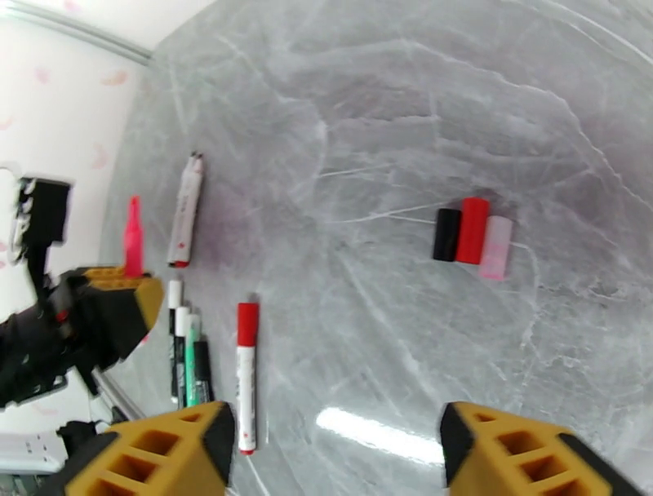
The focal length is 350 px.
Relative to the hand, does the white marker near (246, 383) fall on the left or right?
Looks like left.
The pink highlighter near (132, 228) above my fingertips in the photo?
Yes.
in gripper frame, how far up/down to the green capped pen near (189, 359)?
In the gripper frame, the vertical correction needed to align with the green capped pen near (189, 359) is 0.167 m down.
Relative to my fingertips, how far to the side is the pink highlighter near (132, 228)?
Roughly 0.153 m left for the pink highlighter near (132, 228).
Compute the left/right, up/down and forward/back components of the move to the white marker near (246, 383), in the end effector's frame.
In the gripper's frame, the offset from the fingertips to the white marker near (246, 383) is 0.079 m left, 0.144 m down and 0.135 m forward.
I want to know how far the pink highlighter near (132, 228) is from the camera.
Looks like 0.223 m.
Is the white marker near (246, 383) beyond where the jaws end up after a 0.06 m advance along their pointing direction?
Yes
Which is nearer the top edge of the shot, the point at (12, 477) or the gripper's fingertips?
The gripper's fingertips are nearer the top of the shot than the point at (12, 477).
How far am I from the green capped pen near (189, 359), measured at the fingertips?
It measures 0.291 m.
